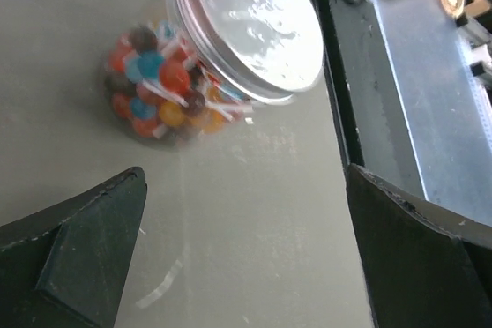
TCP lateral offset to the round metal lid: 5 mm right.
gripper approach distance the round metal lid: 58 mm.
